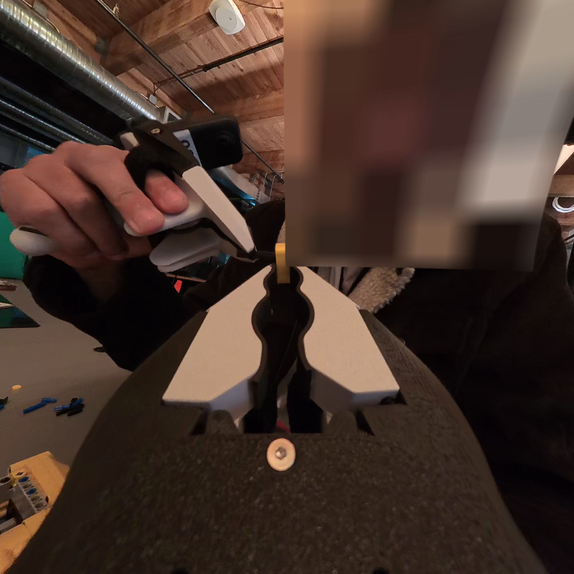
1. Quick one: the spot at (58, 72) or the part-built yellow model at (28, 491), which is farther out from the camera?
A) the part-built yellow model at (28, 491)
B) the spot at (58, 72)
B)
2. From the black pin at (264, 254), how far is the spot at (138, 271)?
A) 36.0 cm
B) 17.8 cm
B)
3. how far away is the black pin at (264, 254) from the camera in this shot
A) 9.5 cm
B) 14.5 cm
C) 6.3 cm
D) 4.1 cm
B)
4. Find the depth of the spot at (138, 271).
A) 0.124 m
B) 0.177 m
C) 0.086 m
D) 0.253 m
D)
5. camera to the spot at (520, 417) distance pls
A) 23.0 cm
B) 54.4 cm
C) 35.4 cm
A)
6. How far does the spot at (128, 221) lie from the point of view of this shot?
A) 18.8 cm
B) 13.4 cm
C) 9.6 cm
B)
